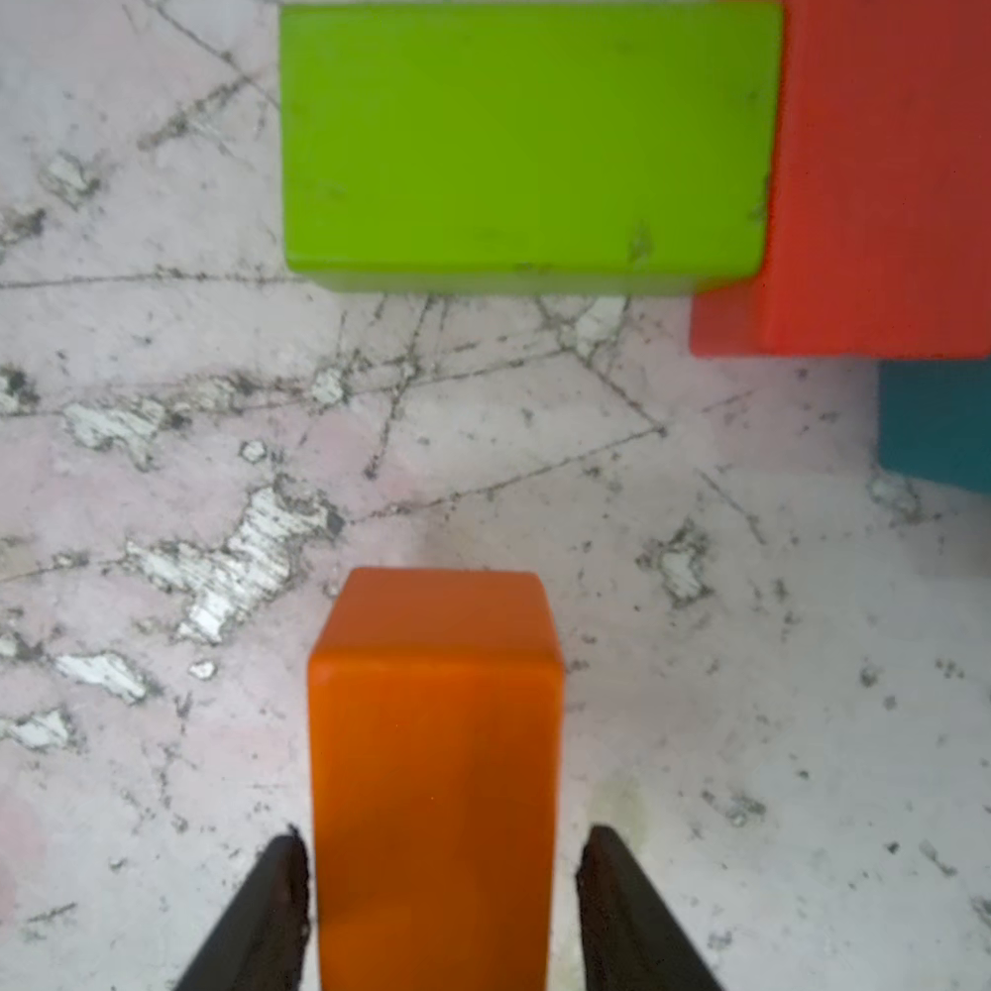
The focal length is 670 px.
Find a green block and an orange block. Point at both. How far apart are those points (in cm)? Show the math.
Green block: at (518, 146), depth ~ 8.2 cm
Orange block: at (439, 654), depth ~ 7.7 cm
Gap across the image ~ 5.8 cm
Depth gap = 8.2 - 7.7 = 0.5 cm
Total distance = sqrt(gap across the image**2 + depth gap**2) = sqrt(5.8**2 + 0.5**2) = 5.8 cm
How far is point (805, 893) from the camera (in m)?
0.129
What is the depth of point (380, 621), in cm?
8.5
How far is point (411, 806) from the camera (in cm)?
7.9
